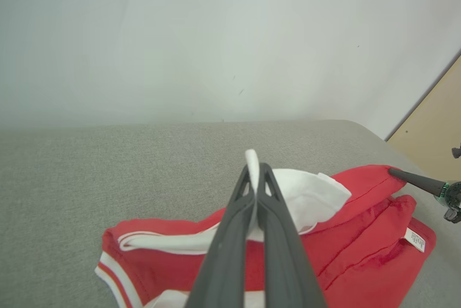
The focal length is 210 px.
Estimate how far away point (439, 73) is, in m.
1.094
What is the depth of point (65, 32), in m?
0.287
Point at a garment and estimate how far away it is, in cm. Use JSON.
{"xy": [366, 261], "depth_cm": 22.7}
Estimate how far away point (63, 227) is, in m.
0.164
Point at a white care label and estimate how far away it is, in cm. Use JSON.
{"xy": [411, 236], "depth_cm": 27.9}
